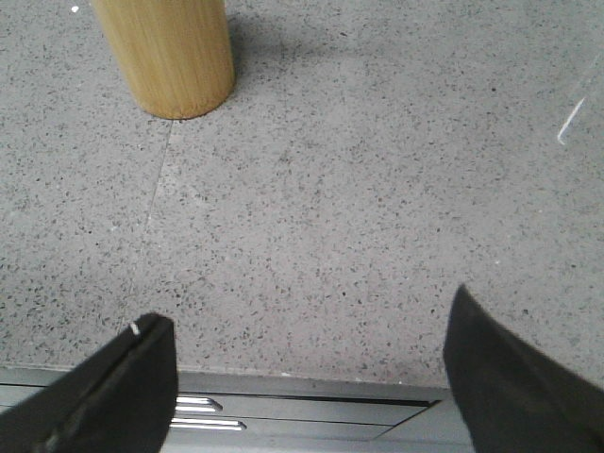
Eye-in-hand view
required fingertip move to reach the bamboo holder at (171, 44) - 8 cm to the left, 7 cm up, 20 cm forward.
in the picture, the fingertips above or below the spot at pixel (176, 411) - Above.
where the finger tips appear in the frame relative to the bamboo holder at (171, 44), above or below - Below.
